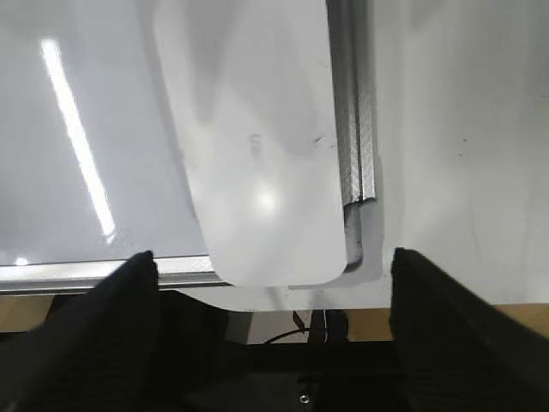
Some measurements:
Operator: What depth would a depth sensor at the camera report for the eraser at <258, 146> in mm?
Robot: 166
Operator: Camera-to-pixel <33, 175> range in mm?
Robot: 219
Operator: I'd like to know which is nearer the camera: pixel <445, 334> or the board at <87, 129>.
Robot: pixel <445, 334>
Operator: From this vantage point, how far off is pixel <73, 327> in mm?
Robot: 80
Operator: Which one is deeper in the image, pixel <167, 338> or pixel <423, 302>?
Robot: pixel <167, 338>
Operator: Compare pixel <453, 287> with pixel <521, 356>: which one is closer to the camera?
Robot: pixel <521, 356>
